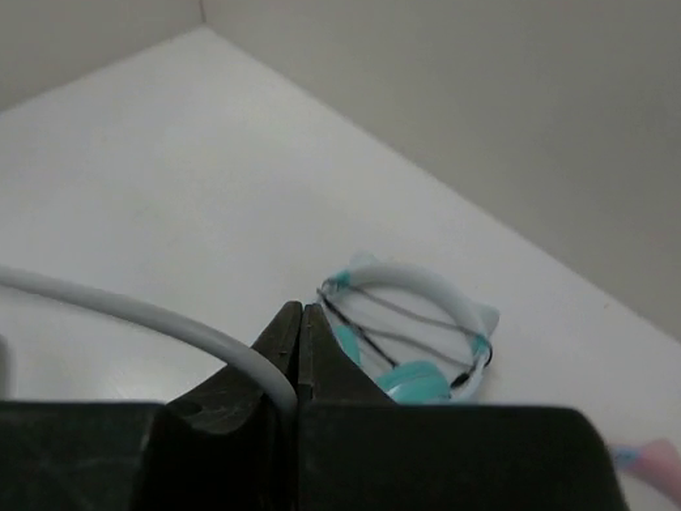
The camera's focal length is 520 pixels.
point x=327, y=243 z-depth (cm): 60.5
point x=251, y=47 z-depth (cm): 81.5
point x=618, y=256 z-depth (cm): 54.8
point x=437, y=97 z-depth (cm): 60.3
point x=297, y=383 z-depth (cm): 8.9
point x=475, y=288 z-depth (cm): 58.0
